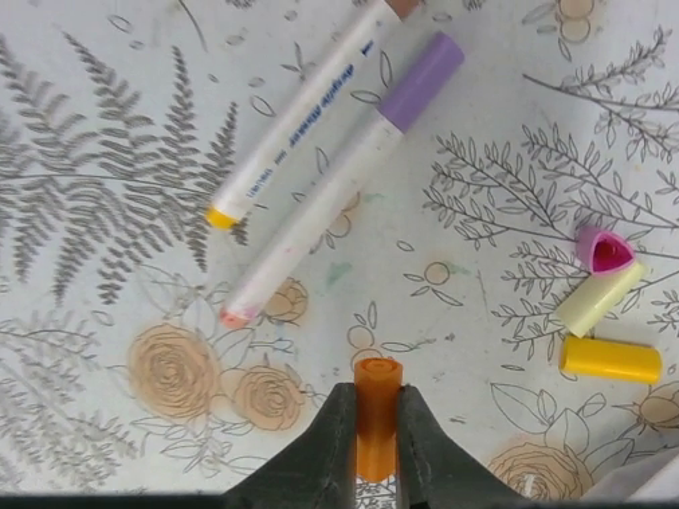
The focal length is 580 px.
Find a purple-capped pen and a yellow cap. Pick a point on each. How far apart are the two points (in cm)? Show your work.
Purple-capped pen: at (357, 161), depth ≈ 18.9 cm
Yellow cap: at (595, 356), depth ≈ 19.0 cm
Gap across the image ≈ 10.0 cm
Depth gap = 19.0 − 18.9 = 0.1 cm
Total distance = √(gap across the image² + depth gap²) = √(10.0² + 0.1²) = 10.0 cm
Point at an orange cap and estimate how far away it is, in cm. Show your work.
Pixel: (377, 369)
Edge pixels: (378, 357), (378, 481)
Span in pixels = 481 − 357 = 124 px
Physical span ≈ 3.3 cm
Distance = focal length × physical span ÷ span in pixels = 580 × 3.3 ÷ 124 = 15.4 cm
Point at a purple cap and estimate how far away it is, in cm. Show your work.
Pixel: (401, 108)
Edge pixels: (391, 121), (454, 41)
Span in pixels = √((454 − 391)² + (121 − 41)²) = 102 px
Physical span ≈ 3.0 cm
Distance = focal length × physical span ÷ span in pixels = 580 × 3.0 ÷ 102 = 17.1 cm
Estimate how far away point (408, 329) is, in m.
0.209
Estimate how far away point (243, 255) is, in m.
0.215
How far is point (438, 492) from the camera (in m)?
0.080
